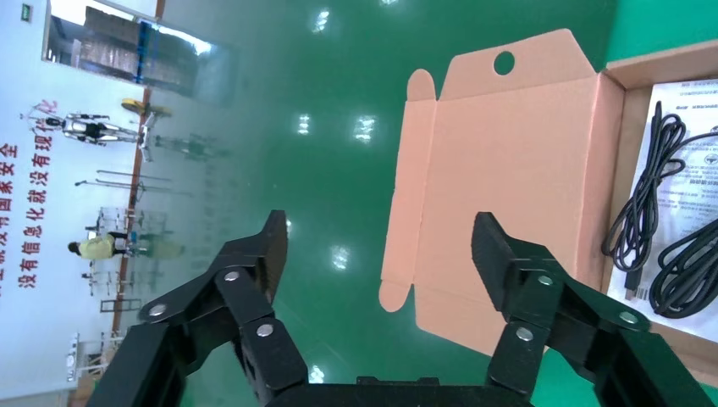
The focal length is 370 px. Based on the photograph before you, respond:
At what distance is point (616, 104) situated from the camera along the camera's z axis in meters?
0.327

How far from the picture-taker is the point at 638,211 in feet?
1.002

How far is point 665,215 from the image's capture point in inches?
11.86

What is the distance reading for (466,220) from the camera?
0.407 m

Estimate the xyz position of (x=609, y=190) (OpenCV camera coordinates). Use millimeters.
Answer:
(226, -16, 332)

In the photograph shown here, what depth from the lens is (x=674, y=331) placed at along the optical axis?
290mm

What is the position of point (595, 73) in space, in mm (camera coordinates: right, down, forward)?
(207, -118, 320)

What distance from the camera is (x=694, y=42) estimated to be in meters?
0.290

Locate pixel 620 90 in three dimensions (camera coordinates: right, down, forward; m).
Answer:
(0.234, -0.106, 0.328)

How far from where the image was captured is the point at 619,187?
1.079 ft

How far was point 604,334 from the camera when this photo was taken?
0.323ft

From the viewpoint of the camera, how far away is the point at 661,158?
29.8cm
